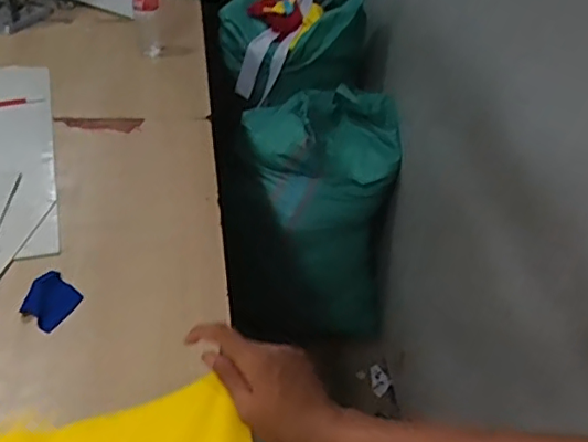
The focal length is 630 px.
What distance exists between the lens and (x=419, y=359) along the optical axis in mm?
1867

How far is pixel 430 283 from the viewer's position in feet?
6.105

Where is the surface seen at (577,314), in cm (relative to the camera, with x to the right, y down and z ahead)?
(43.8, 14.4, 100.1)

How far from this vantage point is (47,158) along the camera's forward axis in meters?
1.225

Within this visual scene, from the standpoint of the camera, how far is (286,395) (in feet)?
1.865

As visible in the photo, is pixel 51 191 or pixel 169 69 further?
pixel 169 69

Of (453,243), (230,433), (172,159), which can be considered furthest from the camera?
(453,243)

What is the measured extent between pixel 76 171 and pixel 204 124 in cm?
30.1

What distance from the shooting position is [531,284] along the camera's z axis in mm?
1194

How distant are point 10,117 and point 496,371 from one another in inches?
44.60

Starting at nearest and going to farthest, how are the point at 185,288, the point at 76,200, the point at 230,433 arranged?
the point at 230,433
the point at 185,288
the point at 76,200

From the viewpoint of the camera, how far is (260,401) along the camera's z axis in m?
0.571

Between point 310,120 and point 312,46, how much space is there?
338 mm

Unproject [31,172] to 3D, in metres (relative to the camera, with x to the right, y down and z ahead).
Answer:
(-0.501, -0.092, 1.182)

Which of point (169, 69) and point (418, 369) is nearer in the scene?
point (169, 69)

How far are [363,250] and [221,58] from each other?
724 millimetres

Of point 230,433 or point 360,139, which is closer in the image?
point 230,433

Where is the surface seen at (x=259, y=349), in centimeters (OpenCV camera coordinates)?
(-3.2, 11.9, 58.6)

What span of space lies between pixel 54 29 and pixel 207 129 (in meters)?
0.718

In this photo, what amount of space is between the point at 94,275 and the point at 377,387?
3.592ft

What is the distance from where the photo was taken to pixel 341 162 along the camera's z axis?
179.3 cm

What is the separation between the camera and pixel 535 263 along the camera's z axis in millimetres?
1153

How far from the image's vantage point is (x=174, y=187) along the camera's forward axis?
1171mm
